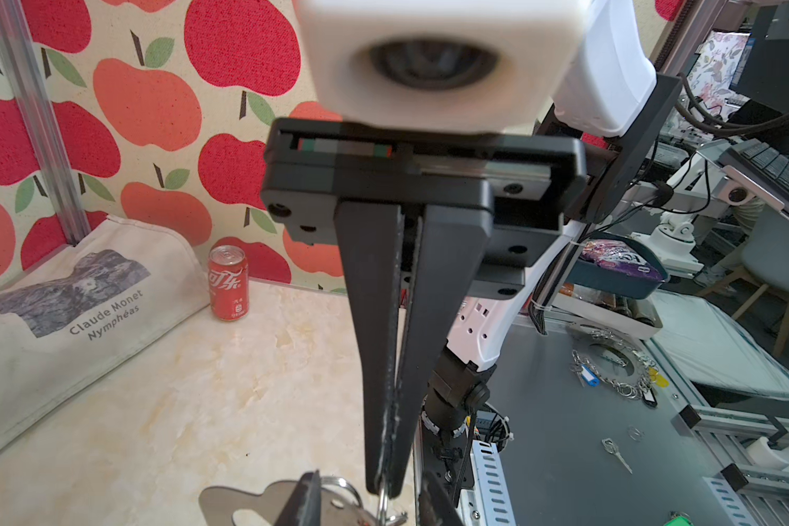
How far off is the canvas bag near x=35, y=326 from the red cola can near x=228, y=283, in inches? 9.6 inches.
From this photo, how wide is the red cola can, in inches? 2.5 inches.
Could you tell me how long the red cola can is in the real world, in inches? 4.9 inches.
